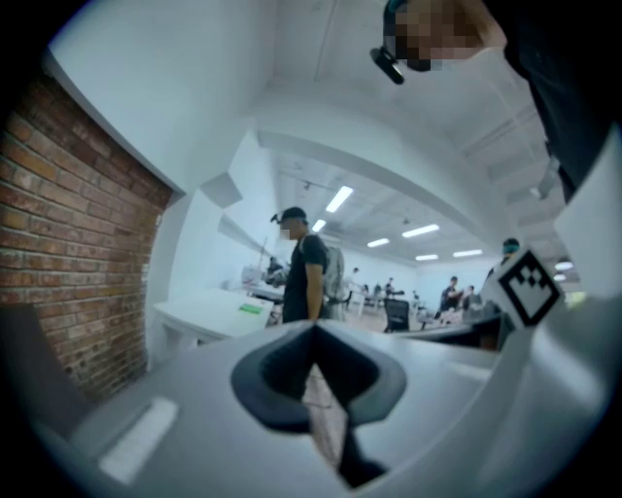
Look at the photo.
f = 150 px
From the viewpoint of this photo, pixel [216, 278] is 158.6 cm away.
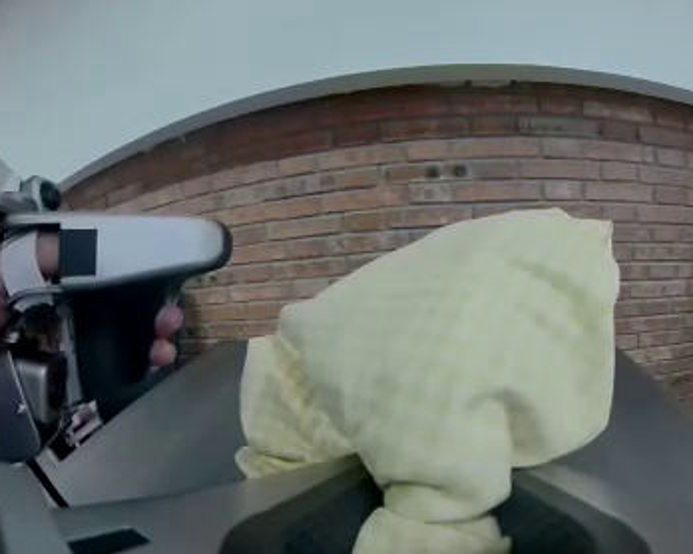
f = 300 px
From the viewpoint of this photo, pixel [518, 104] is 63.0 cm away.
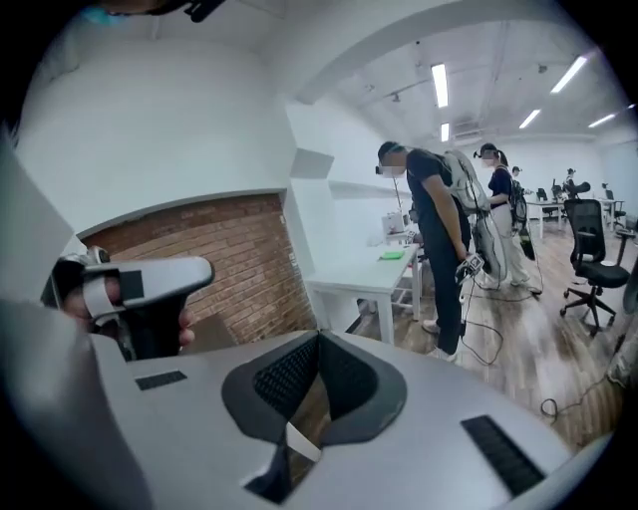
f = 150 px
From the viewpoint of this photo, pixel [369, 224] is 204.4 cm away.
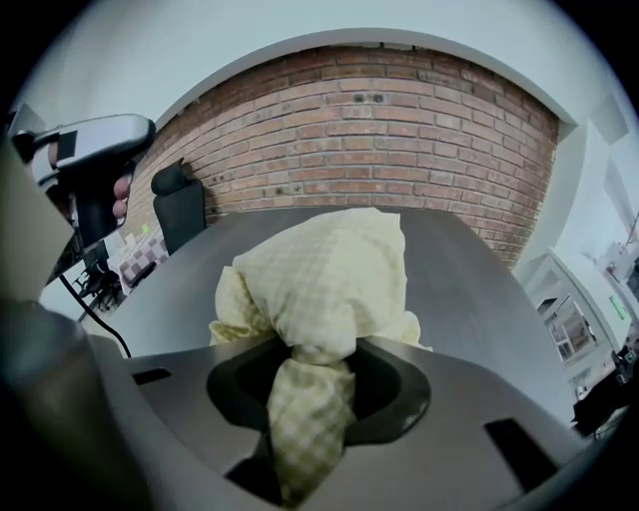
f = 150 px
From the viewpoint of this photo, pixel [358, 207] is 63.5 cm away.
